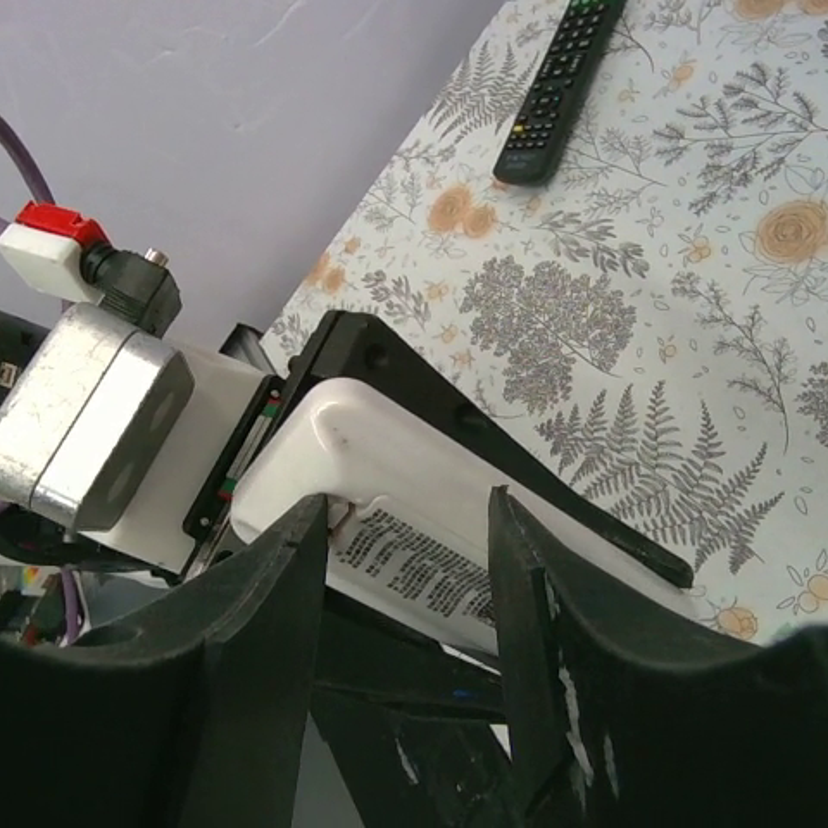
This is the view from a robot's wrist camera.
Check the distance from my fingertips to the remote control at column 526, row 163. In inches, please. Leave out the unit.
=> 16.5
